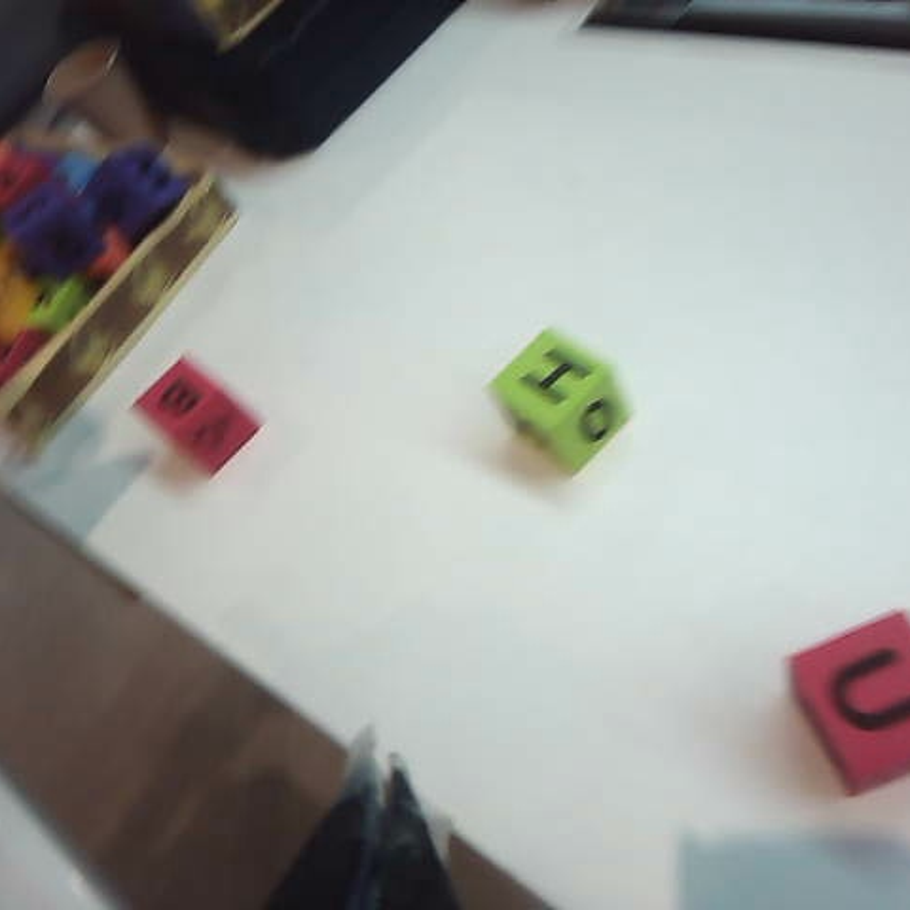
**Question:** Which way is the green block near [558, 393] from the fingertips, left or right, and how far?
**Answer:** 5.2 centimetres to the right.

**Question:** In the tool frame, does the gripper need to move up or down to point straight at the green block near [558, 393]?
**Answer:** Down.

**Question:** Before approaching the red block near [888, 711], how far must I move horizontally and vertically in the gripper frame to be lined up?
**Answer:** 16.4 centimetres to the right / 16.9 centimetres down.

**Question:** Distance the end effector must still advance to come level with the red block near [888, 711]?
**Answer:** 16.6 centimetres.

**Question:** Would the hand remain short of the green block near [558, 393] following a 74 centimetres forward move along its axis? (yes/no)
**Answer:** No.

